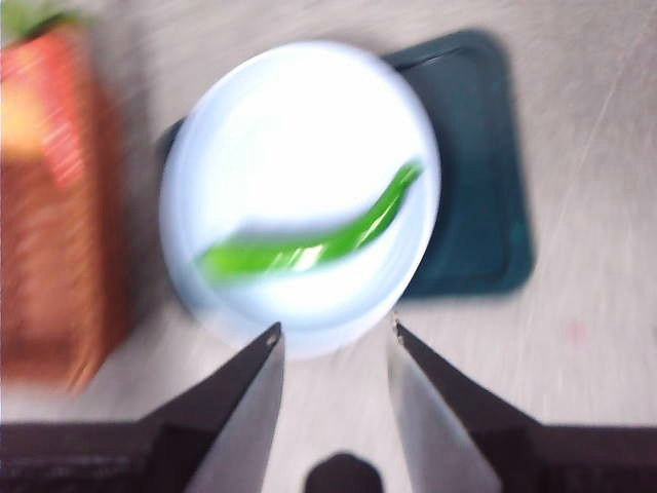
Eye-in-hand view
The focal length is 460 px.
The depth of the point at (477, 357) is twenty-seven centimetres.
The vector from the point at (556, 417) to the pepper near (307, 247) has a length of seventeen centimetres.
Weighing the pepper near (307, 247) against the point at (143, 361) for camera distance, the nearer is the pepper near (307, 247).
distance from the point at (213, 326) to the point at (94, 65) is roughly twenty-seven centimetres
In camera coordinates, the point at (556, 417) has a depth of twenty-five centimetres.
